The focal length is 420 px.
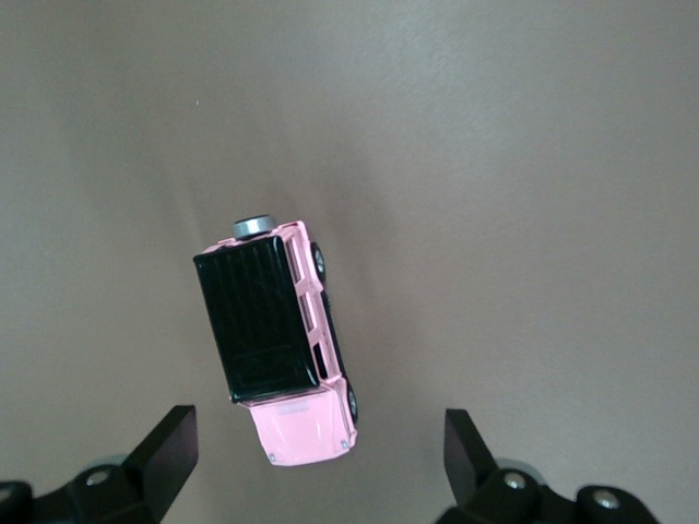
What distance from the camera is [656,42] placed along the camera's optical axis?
210 millimetres

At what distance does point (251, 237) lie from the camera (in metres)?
0.187

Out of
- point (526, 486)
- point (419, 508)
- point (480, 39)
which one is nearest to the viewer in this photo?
point (526, 486)

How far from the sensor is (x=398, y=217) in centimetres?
22.9

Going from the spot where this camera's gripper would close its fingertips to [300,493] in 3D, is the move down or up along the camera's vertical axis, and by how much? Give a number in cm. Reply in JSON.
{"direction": "down", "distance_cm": 7.7}

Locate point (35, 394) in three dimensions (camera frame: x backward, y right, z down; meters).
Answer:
(-0.259, -0.196, 0.081)

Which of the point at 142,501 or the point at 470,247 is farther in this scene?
the point at 470,247

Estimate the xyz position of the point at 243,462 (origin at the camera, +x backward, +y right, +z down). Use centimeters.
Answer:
(-25.0, -6.5, 11.8)

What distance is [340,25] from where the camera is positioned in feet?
0.731

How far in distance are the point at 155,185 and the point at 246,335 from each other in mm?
120

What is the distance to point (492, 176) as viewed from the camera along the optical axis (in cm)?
22.3

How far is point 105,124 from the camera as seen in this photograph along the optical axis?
0.240 meters

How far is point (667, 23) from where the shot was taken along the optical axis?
0.684ft

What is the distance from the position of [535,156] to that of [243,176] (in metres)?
0.158

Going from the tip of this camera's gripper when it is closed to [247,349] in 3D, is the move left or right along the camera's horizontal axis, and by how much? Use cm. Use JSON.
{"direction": "left", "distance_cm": 3.3}

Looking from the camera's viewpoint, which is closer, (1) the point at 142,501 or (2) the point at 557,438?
(1) the point at 142,501

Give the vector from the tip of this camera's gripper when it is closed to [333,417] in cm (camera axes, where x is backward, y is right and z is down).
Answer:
(-2.3, 0.3, 0.8)

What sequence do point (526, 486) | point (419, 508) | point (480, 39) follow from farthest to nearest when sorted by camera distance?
point (419, 508)
point (480, 39)
point (526, 486)

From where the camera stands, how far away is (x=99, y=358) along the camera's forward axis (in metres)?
0.253

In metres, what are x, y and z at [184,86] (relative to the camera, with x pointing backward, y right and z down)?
(-0.234, -0.094, -0.099)

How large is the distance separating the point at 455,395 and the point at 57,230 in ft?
0.823

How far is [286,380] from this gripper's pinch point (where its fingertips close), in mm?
23

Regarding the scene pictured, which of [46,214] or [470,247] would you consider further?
[46,214]

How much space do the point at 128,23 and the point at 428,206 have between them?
195 mm

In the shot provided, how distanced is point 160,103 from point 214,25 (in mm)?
52

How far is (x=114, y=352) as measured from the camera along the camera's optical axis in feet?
0.826
